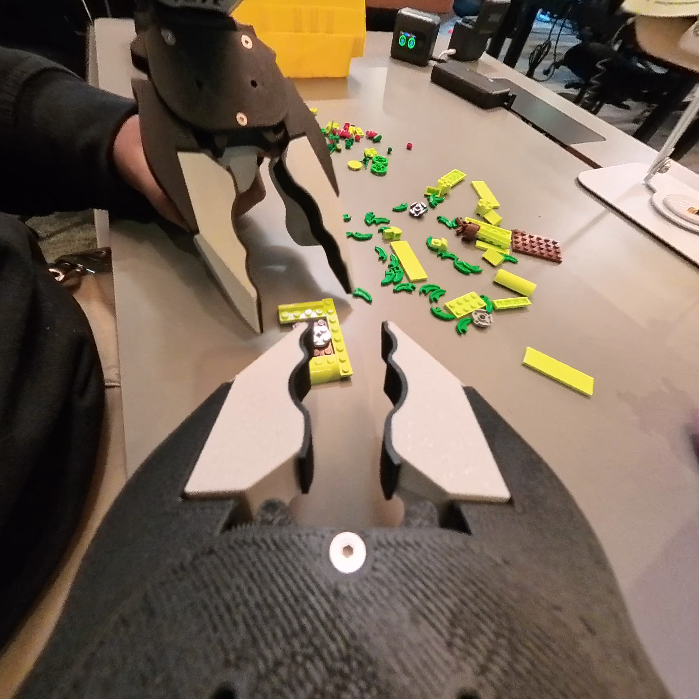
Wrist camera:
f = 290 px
> Am I right that the spot at 46,469 is closer to the camera than the spot at 181,307, or not?
Yep.
> Can you tell how far the spot at 182,345 is from the camera in cm?
Roughly 19.0 centimetres.
> What is the true 3D distance from the spot at 46,469 to the spot at 208,59 in cm?
~22.3 centimetres
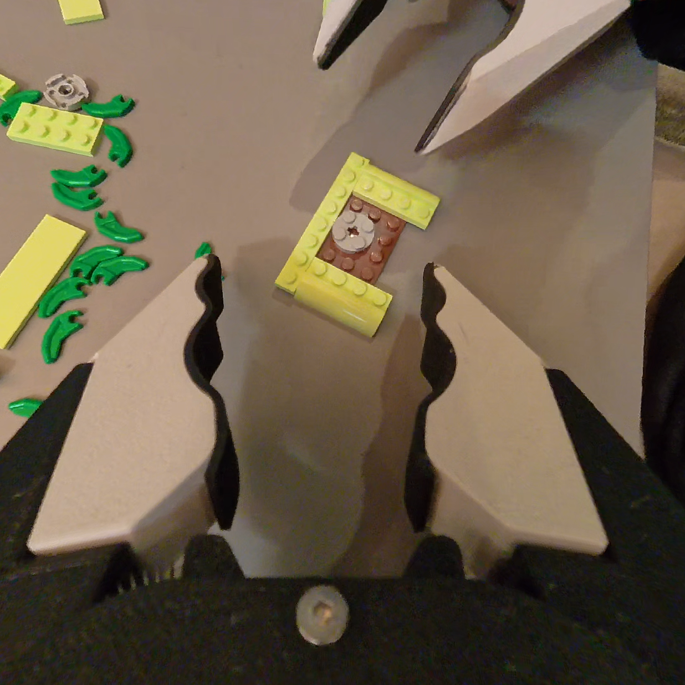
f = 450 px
> Am I right that the spot at 441,359 is closer to the camera than the spot at 605,218, or not?
Yep.
> Can you tell how far the spot at 528,244 is from the camera in cm?
Roughly 18.0 centimetres.
> What is the true 3D distance from the spot at 441,359 to the spot at 326,455 in cm?
~6.5 centimetres
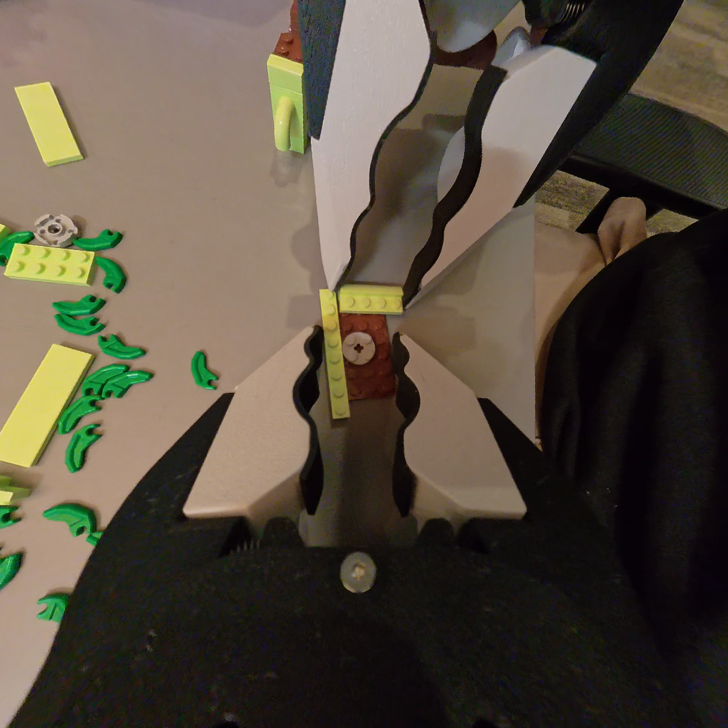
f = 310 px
> Am I right that the spot at 381,238 is closer to the camera than the spot at 724,433, or not?
Nope.
> Can you tell how far the spot at 713,355 is from the camera in cm?
Roughly 13.1 centimetres.
> What is the true 3D distance from the spot at 381,238 to the spot at 153,39 in cm?
~17.9 centimetres
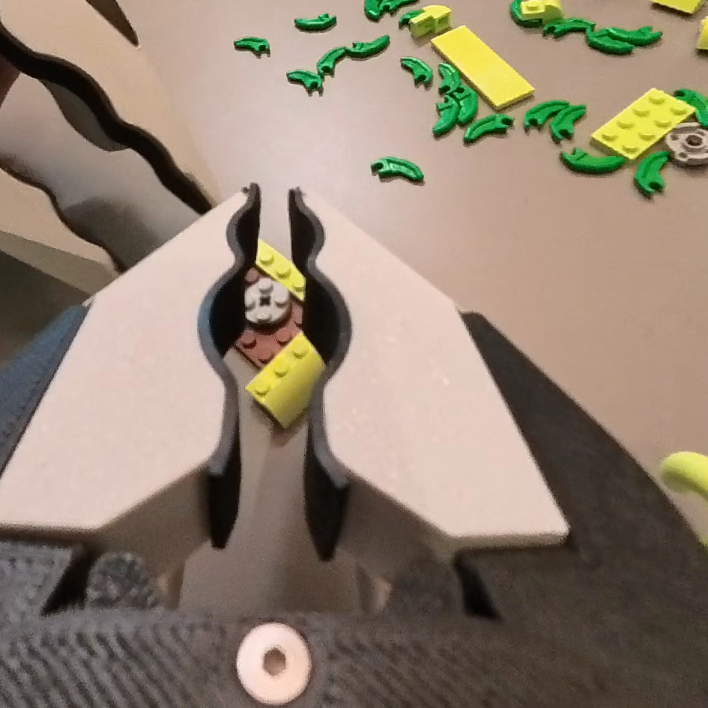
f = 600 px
> Am I right that the spot at 554,180 is closer to the camera than the spot at 92,447, or not?
Nope.
> Can you tell how far the spot at 119,159 is from the camera in cm?
Roughly 23.3 centimetres.
> What is the true 3D distance from the spot at 104,530 to the spot at 140,101 in cm?
~14.8 centimetres
